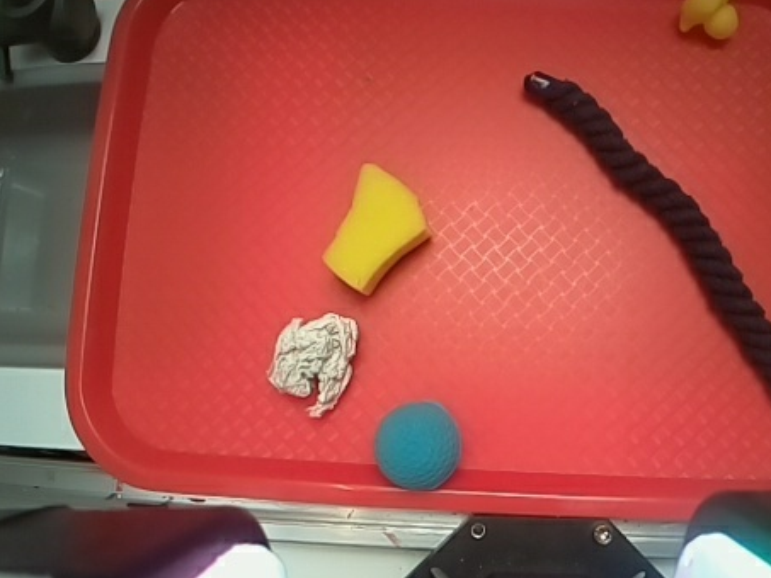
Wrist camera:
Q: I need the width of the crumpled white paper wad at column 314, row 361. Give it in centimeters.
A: 4.0 centimeters
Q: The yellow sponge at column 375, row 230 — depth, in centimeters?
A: 27.3 centimeters
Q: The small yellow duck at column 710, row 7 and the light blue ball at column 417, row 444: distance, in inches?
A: 10.8 inches
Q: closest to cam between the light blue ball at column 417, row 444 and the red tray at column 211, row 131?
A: the light blue ball
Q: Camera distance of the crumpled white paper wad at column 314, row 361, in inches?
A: 11.1 inches
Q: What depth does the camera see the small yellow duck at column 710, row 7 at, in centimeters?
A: 28.6 centimeters
